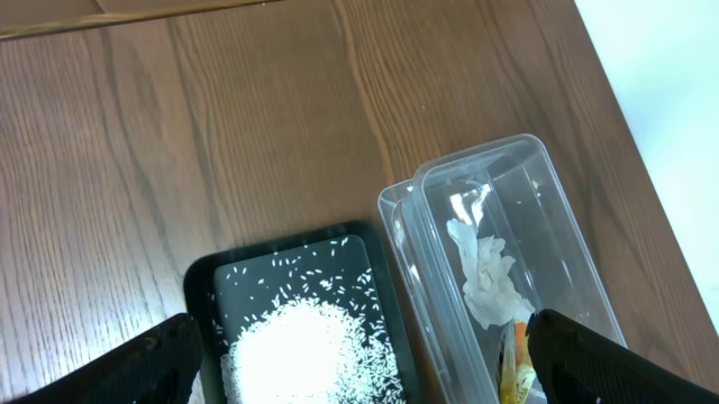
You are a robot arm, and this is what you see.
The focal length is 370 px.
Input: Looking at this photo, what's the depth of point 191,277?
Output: 35.8 centimetres
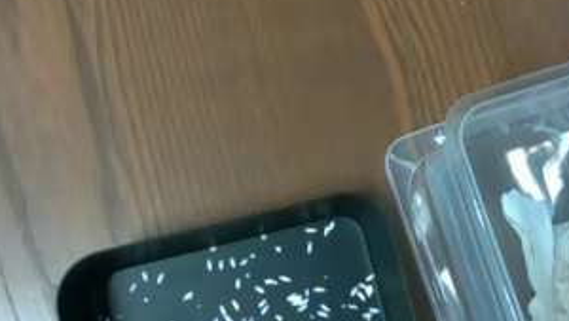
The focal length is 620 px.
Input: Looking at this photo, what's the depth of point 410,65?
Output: 42.6 centimetres
